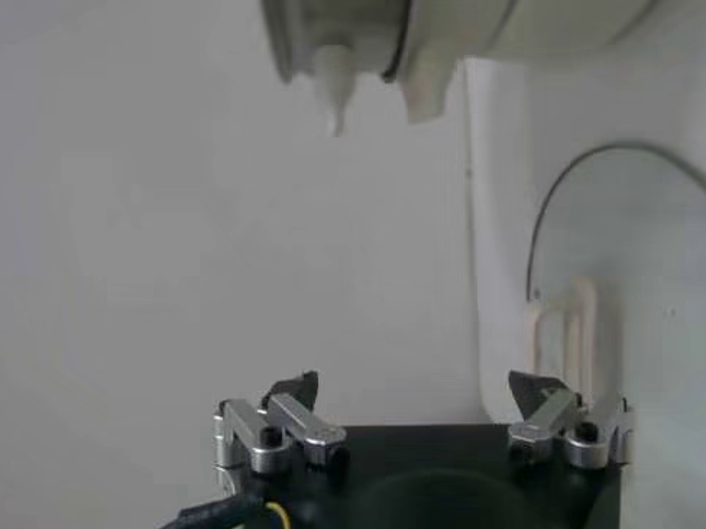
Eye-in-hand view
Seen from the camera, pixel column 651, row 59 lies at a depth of 27.0 cm.
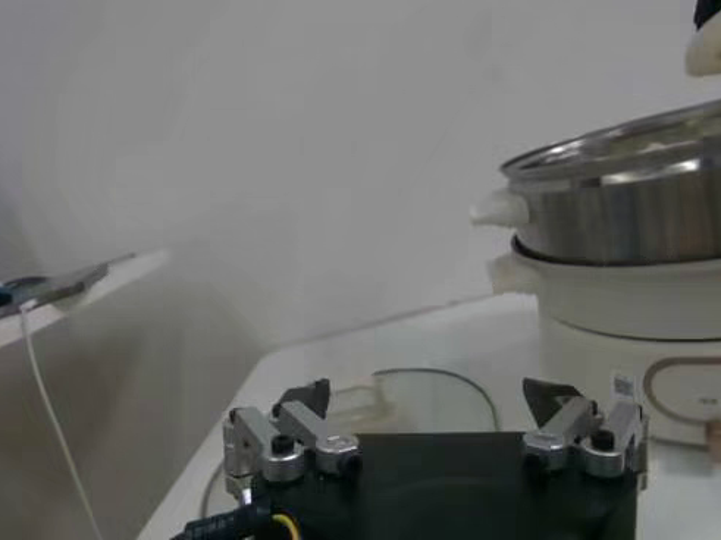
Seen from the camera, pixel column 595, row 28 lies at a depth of 64.8 cm.
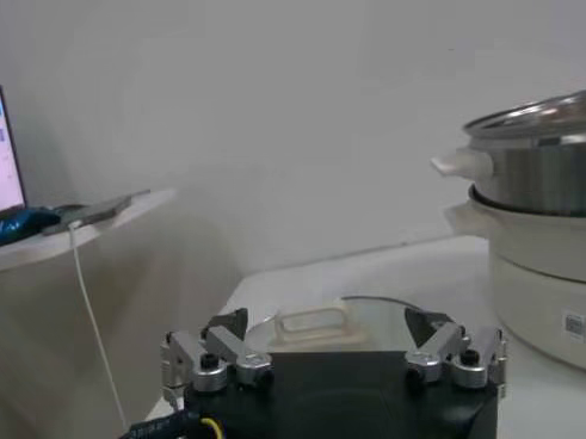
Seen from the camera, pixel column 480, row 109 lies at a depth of 66.1 cm.
